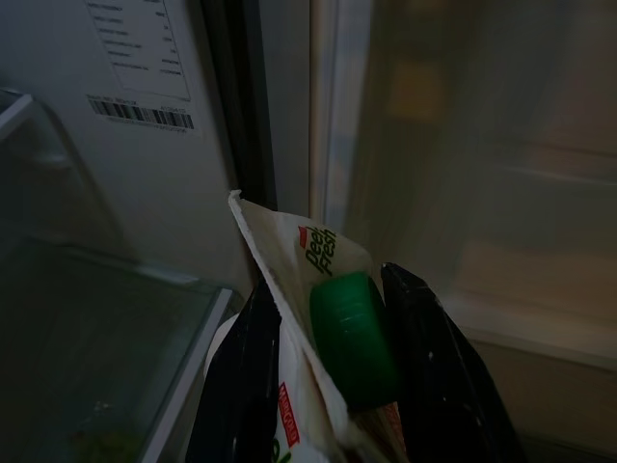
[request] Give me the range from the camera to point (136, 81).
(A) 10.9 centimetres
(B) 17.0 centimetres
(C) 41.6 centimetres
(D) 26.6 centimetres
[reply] (D) 26.6 centimetres
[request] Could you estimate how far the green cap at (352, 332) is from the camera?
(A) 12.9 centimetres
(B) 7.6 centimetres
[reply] (B) 7.6 centimetres
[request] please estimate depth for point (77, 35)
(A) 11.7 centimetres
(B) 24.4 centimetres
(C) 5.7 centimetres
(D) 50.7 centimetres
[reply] (B) 24.4 centimetres
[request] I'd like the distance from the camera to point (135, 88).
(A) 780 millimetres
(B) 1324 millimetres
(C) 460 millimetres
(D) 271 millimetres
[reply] (D) 271 millimetres
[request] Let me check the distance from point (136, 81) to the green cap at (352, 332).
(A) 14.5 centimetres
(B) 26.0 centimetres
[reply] (B) 26.0 centimetres
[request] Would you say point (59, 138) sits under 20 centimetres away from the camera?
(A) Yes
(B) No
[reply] (B) No
